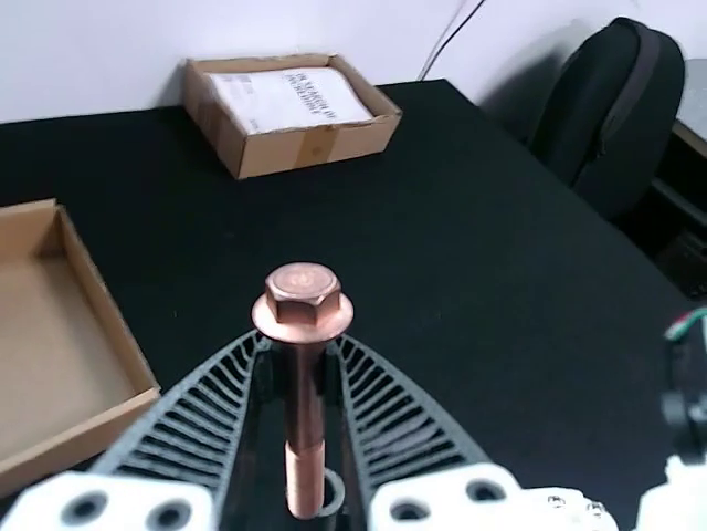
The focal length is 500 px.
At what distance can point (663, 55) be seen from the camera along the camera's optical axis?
870mm

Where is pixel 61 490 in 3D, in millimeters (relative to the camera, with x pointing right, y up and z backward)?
(-43, -33, -73)

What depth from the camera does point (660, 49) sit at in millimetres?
856

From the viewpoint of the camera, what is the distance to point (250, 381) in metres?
0.107

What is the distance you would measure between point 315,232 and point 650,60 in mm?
728

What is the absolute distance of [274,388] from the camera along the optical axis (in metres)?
0.122

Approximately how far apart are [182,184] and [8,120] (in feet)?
0.496

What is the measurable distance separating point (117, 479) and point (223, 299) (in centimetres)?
30.1

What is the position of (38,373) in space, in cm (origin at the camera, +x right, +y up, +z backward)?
(-18.5, -6.4, -29.3)

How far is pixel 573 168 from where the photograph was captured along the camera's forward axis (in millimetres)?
890

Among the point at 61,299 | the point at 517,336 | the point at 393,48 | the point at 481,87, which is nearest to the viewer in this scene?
the point at 61,299

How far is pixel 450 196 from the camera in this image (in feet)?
1.809

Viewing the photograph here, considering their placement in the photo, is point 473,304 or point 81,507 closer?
point 81,507

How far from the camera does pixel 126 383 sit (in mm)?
302

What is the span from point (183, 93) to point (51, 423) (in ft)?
1.115

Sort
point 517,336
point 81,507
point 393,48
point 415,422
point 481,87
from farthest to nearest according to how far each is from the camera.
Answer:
point 481,87 → point 393,48 → point 517,336 → point 415,422 → point 81,507

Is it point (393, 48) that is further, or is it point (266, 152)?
point (393, 48)

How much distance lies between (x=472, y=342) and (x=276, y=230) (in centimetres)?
19.1

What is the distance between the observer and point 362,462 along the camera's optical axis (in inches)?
3.36

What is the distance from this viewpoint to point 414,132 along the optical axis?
62.3 cm

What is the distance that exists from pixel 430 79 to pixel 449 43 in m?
0.052

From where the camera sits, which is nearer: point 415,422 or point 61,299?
point 415,422

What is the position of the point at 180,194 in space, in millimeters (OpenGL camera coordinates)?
(-149, 60, -428)
